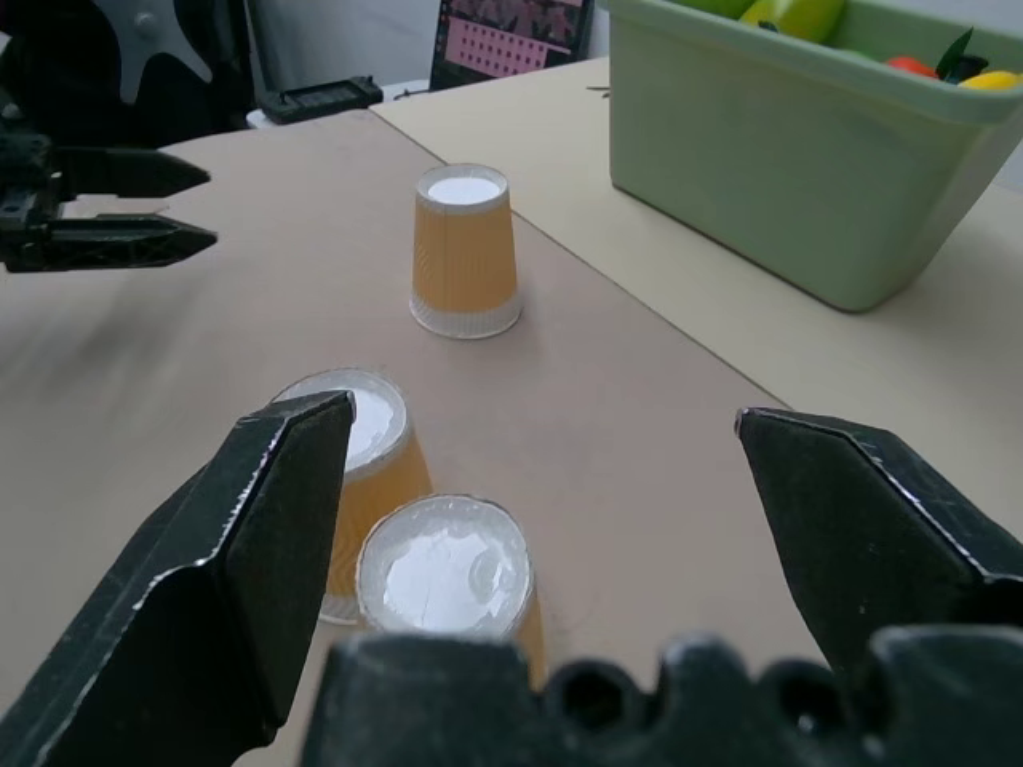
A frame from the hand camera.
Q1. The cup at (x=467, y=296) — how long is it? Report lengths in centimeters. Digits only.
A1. 10.0

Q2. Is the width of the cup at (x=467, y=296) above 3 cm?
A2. Yep.

